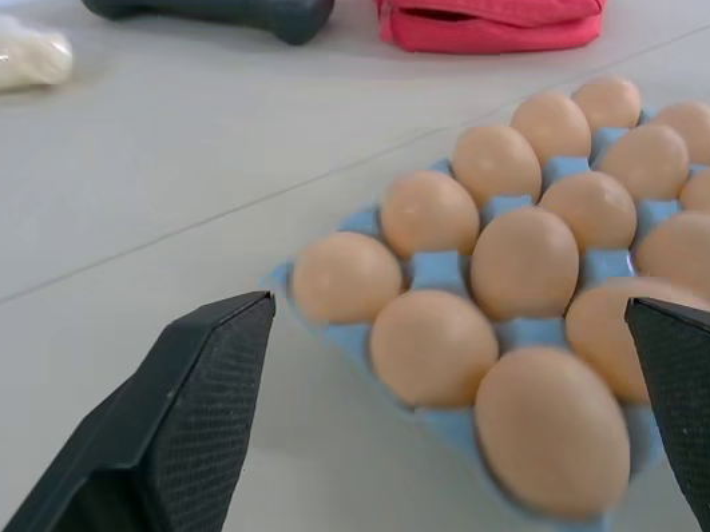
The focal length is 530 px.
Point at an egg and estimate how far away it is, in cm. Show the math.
Pixel: (552, 433)
Opposite edges: (519, 349), (586, 518)
Size in pixels = sqrt((586 - 519)^2 + (518 - 349)^2) = 182 px
Physical size: about 4.8 cm
Depth = focal length * physical size / size in pixels = 530 * 4.8 / 182 = 14.0 cm
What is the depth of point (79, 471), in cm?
5.5
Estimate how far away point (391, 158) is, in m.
0.308
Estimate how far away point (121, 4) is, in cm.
43.1
